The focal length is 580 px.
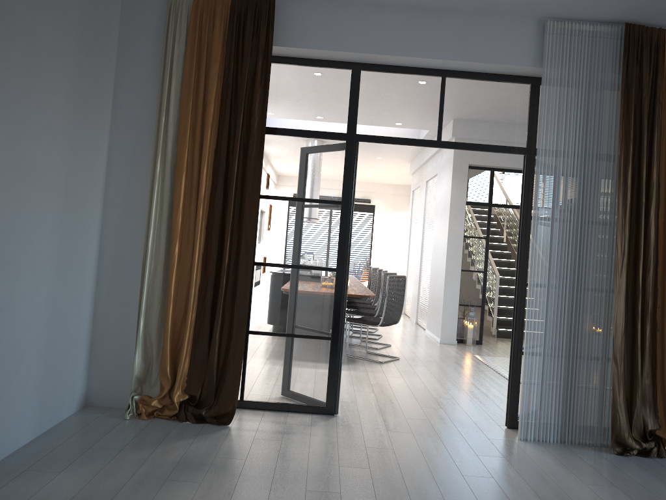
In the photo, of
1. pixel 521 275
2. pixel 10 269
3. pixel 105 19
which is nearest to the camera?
pixel 10 269

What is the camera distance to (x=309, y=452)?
3538mm

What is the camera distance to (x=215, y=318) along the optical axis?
13.1 feet

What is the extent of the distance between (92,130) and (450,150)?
612 cm

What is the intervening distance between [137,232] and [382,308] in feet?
13.8

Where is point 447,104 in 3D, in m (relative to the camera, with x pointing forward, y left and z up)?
(4.46, -0.88, 1.01)

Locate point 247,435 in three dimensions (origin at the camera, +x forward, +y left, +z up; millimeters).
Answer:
(3764, 558, -1306)

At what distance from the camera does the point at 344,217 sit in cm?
441

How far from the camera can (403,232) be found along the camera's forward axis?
1700cm

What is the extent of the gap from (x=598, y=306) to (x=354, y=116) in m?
2.27

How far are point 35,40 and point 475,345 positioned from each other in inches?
281

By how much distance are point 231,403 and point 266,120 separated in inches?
82.7

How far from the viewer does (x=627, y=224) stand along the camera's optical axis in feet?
13.3

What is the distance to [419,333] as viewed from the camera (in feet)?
31.4

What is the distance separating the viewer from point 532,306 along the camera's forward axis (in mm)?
4158

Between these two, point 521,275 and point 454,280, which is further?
point 454,280

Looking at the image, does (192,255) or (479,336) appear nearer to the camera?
(192,255)

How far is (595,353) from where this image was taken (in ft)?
13.6

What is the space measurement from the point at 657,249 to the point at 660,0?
1700 mm

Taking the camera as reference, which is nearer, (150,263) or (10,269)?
(10,269)

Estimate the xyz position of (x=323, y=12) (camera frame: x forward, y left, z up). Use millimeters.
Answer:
(4239, 69, 1632)

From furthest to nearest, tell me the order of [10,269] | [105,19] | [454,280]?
[454,280], [105,19], [10,269]

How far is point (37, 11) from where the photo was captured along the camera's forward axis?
3078 millimetres
